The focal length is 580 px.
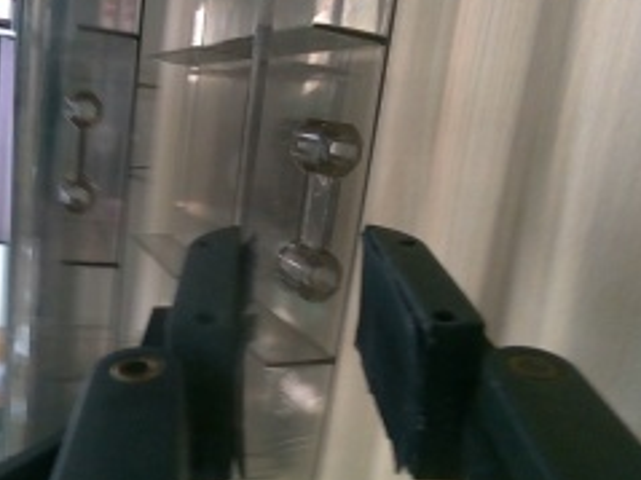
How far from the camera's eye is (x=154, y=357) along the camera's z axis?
6.8 centimetres

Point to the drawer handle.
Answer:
[312, 207]

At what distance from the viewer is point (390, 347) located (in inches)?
3.38

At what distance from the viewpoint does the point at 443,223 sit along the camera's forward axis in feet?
0.508

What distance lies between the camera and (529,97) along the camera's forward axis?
0.132m

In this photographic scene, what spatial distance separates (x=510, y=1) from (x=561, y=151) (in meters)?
0.039

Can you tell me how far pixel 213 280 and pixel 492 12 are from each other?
0.098 metres

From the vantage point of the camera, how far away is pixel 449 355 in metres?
0.075

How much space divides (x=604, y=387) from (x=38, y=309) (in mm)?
153

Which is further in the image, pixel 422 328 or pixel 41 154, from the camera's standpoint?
pixel 41 154

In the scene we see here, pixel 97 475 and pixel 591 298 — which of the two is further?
pixel 591 298

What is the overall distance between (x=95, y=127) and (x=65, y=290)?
53 mm

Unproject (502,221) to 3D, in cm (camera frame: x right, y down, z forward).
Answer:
(4.1, -0.4, 13.8)

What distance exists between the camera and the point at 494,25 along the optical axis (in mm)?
142

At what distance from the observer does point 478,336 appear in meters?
0.075

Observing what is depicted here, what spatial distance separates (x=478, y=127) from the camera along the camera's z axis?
0.146 m

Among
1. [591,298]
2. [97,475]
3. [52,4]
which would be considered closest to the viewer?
[97,475]

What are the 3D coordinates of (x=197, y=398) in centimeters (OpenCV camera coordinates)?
(-1.5, 1.9, 6.9)
